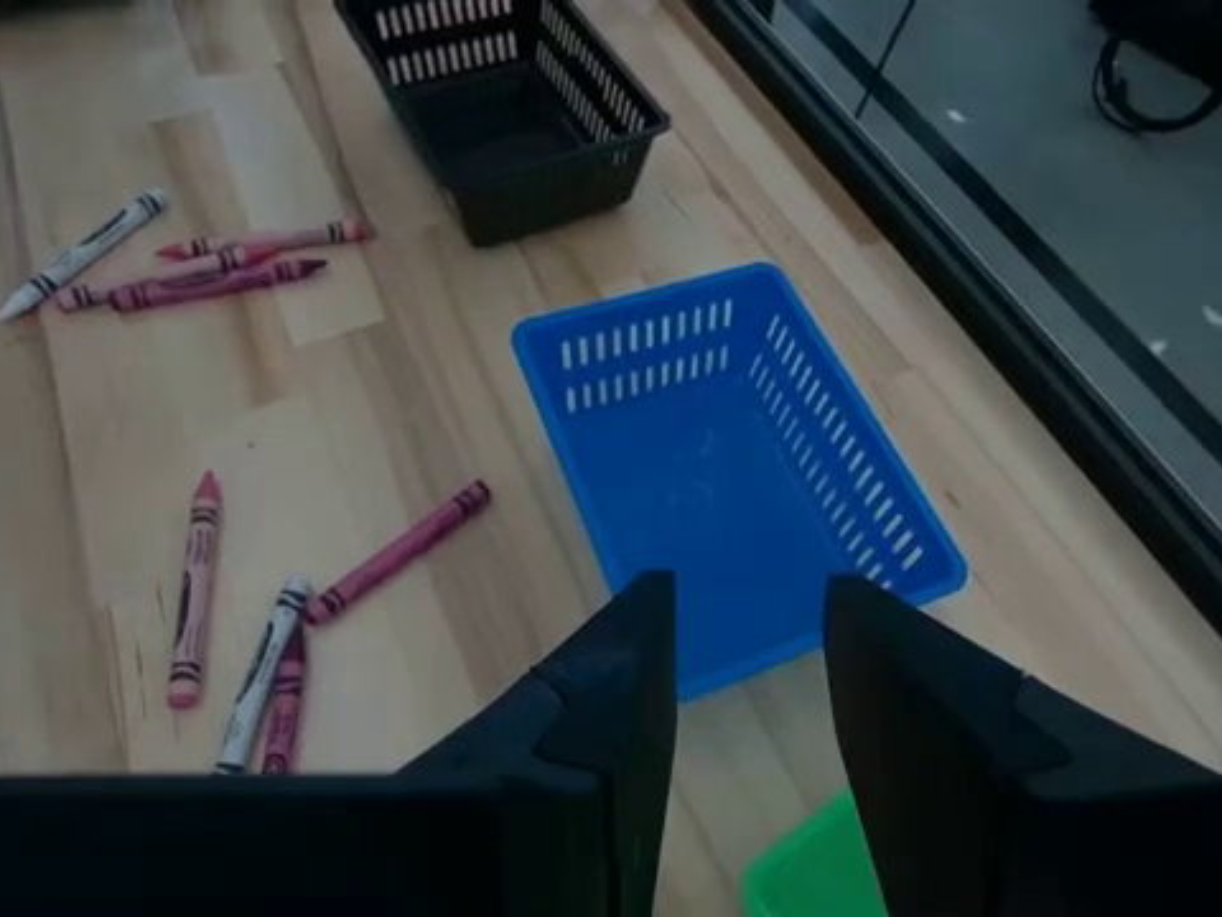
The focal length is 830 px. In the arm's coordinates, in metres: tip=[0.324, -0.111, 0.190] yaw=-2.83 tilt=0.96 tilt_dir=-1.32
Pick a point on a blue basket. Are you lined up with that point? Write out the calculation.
Blue basket: pixel (737, 475)
Spot straight below the gripper: (659, 858)
Error right in the picture ≈ 0.030 m
Error up in the picture ≈ 0.148 m
Picture right, in the arm's axes = (cos(yaw), sin(yaw)) = (cos(-2.83), sin(-2.83)) = (-0.952, -0.307)
Picture up, in the arm's axes = (-sin(yaw), cos(yaw)) = (0.307, -0.952)
Move = error right × picture right + error up × picture up = 0.030 × (-0.952, -0.307) + 0.148 × (0.307, -0.952) = (0.017, -0.150) m
New position = tip + move = (0.324, -0.111) + (0.017, -0.150) = (0.341, -0.261) m
Length of the move = √(0.017² + (-0.150)²) = 0.151 m
Lined up (within 0.02 m)? 0.151 ≥ 0.02, so no
